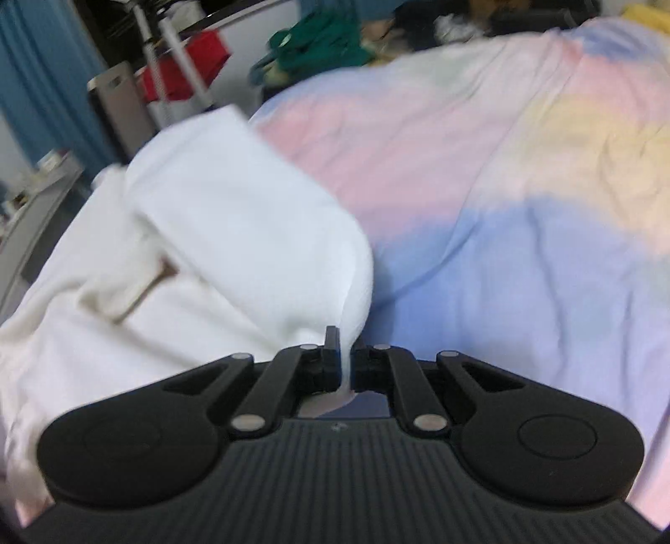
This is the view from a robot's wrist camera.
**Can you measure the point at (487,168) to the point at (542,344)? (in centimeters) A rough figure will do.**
19 cm or so.

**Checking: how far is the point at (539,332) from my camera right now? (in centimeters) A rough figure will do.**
Depth: 17 cm.

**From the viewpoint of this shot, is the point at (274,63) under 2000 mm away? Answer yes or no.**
yes

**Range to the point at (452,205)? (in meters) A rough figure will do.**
It's about 0.26 m away.

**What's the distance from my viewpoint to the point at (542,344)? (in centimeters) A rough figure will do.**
I'd say 16 cm.

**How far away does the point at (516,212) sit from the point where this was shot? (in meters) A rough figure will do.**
0.24 m from the camera.

